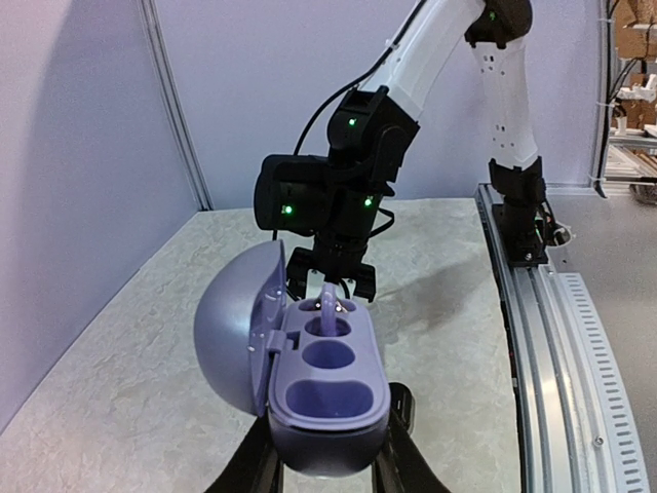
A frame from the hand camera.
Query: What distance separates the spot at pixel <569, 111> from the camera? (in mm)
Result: Approx. 588 mm.
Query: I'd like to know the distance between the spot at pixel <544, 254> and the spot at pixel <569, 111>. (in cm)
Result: Approx. 35.6 cm.
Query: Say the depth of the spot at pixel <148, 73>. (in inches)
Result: Approx. 28.6 in.
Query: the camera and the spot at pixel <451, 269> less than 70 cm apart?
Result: Yes.
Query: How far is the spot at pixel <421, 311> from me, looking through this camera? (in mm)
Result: Approx. 460 mm.
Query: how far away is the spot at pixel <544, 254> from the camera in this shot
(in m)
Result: Approx. 0.490 m.
